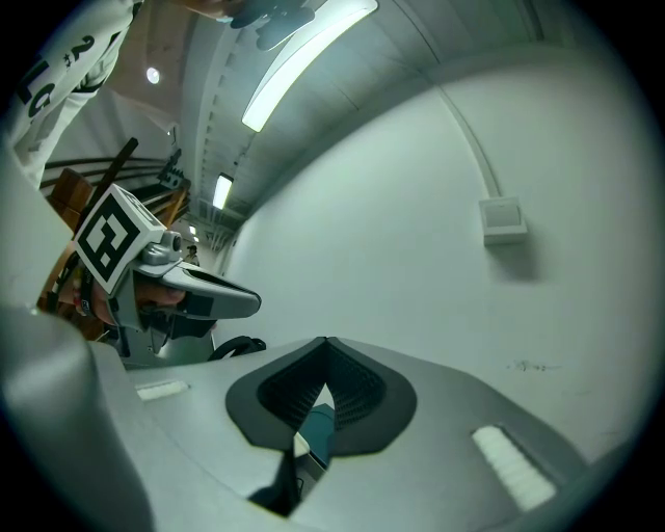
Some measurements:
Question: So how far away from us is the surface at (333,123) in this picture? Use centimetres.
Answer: 111.2 cm

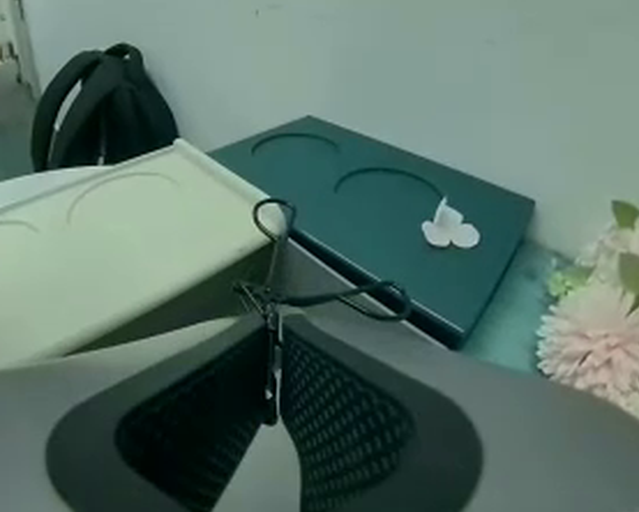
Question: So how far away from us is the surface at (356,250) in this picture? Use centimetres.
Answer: 20.8 cm

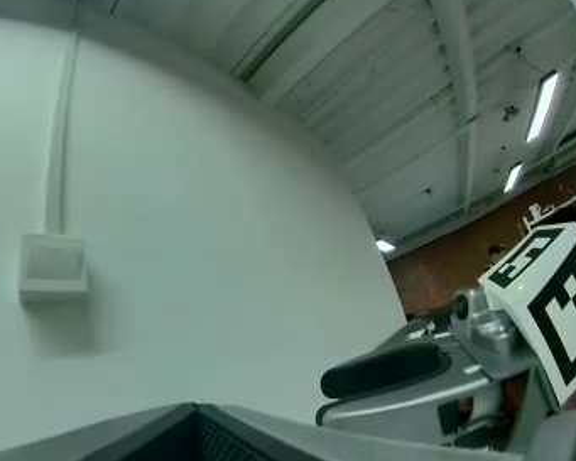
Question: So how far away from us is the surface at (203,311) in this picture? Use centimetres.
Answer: 42.1 cm

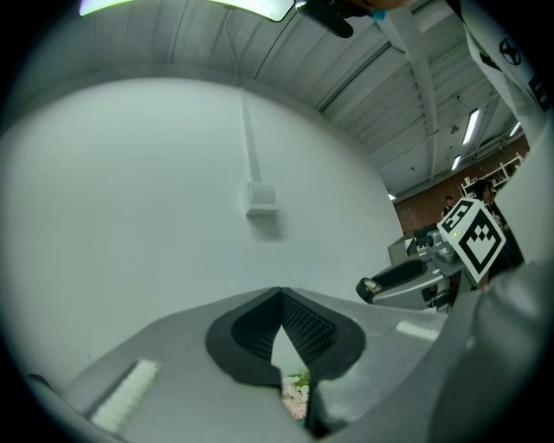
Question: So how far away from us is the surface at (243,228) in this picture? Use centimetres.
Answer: 33.4 cm

